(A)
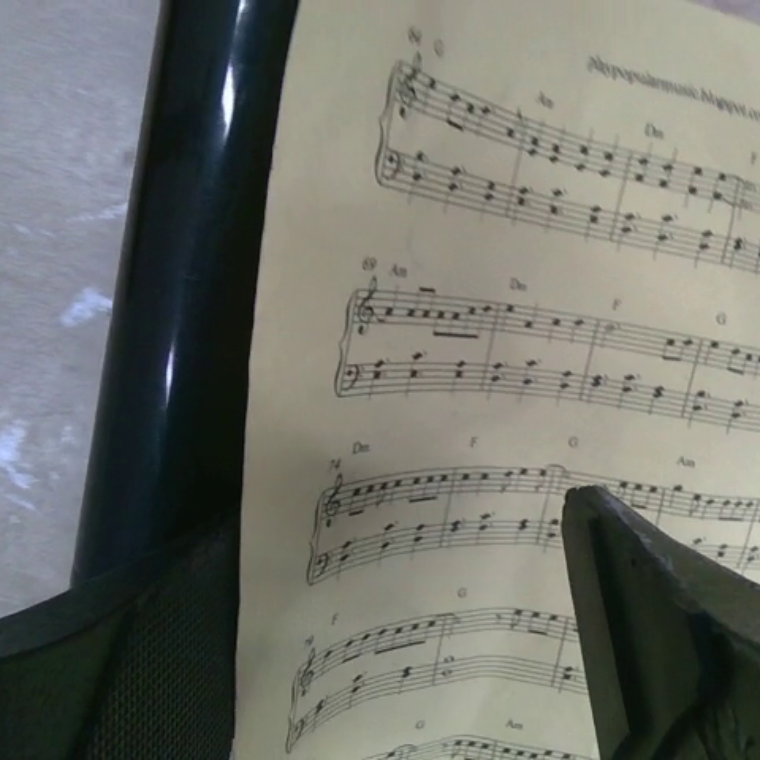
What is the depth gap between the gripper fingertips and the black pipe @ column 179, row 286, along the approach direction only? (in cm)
1.9 centimetres
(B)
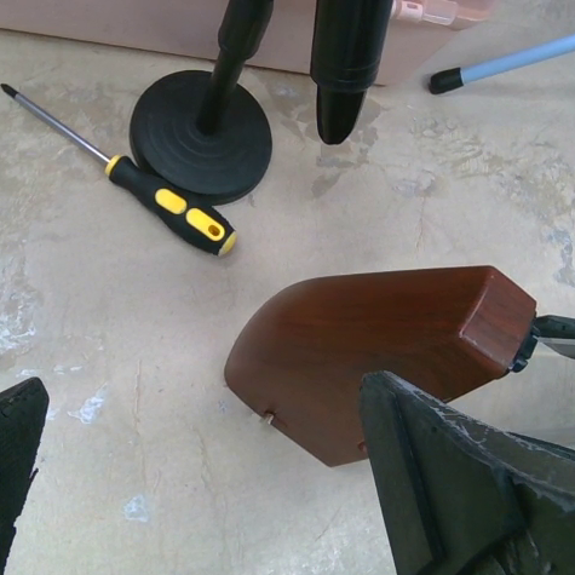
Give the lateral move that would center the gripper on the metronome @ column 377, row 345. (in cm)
right 6.9 centimetres
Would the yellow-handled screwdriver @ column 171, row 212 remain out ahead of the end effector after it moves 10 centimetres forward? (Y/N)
Y
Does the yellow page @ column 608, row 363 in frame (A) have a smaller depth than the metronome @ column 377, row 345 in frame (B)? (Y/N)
Y
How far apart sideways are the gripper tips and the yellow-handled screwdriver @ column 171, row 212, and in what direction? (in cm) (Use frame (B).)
left 3.8 centimetres
